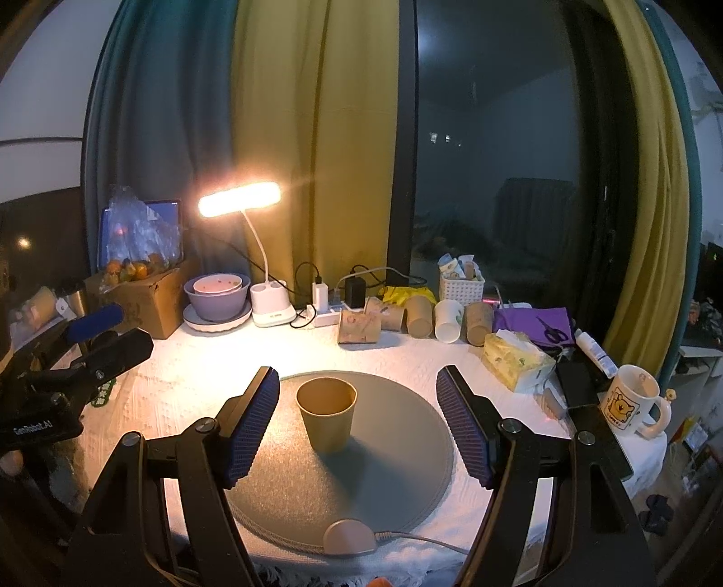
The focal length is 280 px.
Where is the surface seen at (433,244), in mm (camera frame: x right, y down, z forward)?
(210, -142, 740)

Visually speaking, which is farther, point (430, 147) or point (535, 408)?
point (430, 147)

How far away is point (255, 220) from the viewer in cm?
58.6

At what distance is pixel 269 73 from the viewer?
43.2cm

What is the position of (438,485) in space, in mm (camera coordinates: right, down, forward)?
(93, 218, 256)

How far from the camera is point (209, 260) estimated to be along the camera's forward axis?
2.238 feet

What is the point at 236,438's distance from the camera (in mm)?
70

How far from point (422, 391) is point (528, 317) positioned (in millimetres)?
355

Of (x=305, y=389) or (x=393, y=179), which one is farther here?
(x=393, y=179)

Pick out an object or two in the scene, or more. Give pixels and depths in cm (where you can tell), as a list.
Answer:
- cup (326, 420): 27.3 cm
- small pink puck (349, 538)
- spare cups (420, 319): 57.1 cm

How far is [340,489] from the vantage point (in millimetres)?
255

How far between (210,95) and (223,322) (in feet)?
1.776

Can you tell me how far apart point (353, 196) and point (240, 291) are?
32.7cm

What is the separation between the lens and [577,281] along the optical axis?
0.883 meters

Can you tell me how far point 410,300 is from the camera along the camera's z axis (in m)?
0.627

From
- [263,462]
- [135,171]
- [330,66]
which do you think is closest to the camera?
[263,462]

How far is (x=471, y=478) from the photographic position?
0.260 metres

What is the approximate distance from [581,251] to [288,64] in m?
1.176
